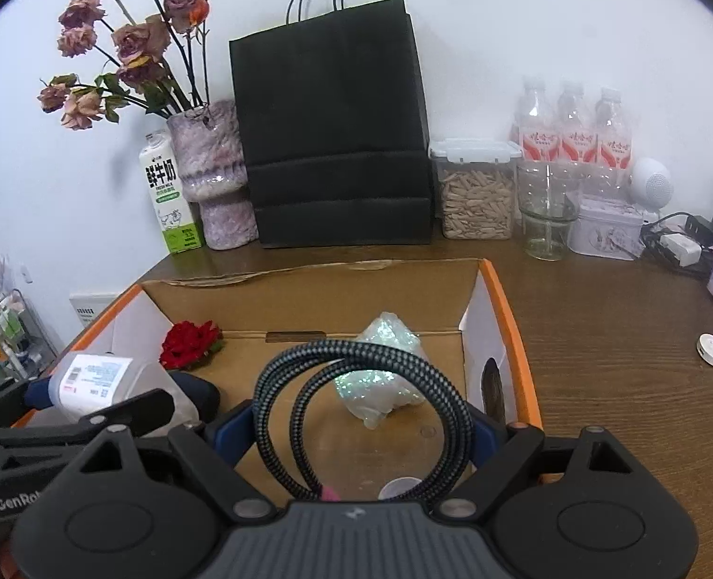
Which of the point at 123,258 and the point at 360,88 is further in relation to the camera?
the point at 123,258

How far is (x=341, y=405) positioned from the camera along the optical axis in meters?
0.239

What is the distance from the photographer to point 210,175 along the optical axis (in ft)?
1.573

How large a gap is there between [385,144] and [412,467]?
1.189 ft

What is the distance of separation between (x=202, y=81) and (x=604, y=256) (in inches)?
24.76

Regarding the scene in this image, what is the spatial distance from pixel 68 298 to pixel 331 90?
4.091ft

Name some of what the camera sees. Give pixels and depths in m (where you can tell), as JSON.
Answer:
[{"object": "red flower", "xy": [191, 343], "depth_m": 0.285}, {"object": "coiled grey braided cable", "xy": [356, 406]}, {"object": "tub", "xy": [102, 383], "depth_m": 0.140}, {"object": "crumpled iridescent wrapper", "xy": [384, 378]}]

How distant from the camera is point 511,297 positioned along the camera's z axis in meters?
0.330

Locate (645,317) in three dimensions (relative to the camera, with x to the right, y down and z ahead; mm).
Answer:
(296, 19, 267)

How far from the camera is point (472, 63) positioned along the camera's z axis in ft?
1.367

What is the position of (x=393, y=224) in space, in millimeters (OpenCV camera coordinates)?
(49, -87, 457)

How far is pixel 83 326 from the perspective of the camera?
1.056m

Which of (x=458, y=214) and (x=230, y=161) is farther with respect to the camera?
(x=230, y=161)

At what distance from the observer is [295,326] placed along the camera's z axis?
31.3 cm

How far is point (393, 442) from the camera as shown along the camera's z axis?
20.7 centimetres

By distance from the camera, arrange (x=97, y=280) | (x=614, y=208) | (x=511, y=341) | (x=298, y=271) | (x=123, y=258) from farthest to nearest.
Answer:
(x=97, y=280) > (x=123, y=258) > (x=614, y=208) > (x=298, y=271) > (x=511, y=341)

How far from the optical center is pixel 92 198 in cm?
71.9

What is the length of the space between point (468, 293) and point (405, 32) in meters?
0.309
